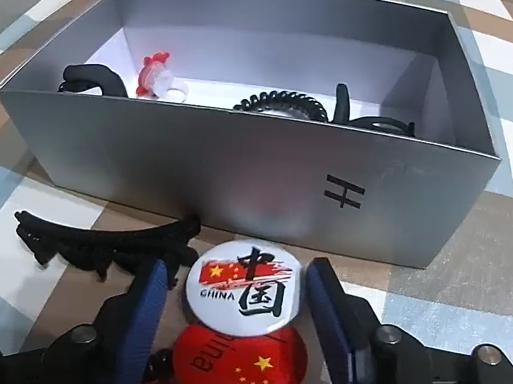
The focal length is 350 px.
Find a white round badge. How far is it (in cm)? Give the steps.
Location: (245, 286)
Edges: (185, 285), (300, 291)
Apparent size = sqrt((300 - 185)**2 + (291 - 285)**2) = 115 px
Actual size ~ 4.0 cm
Depth = focal length * actual size / apparent size = 350 * 4.0 / 115 = 12.2 cm
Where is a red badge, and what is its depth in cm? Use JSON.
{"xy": [239, 366], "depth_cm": 9.4}
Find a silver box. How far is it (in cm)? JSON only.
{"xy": [228, 154], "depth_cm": 10.8}
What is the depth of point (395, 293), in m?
0.12
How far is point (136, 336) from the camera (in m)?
0.08
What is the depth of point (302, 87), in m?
0.19
